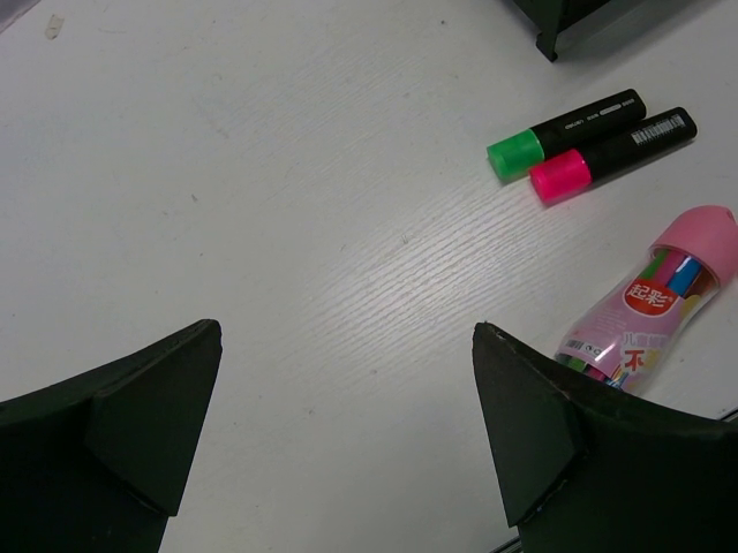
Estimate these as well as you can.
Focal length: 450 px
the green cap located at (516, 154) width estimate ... 3.4 cm
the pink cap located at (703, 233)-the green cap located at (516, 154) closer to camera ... The pink cap
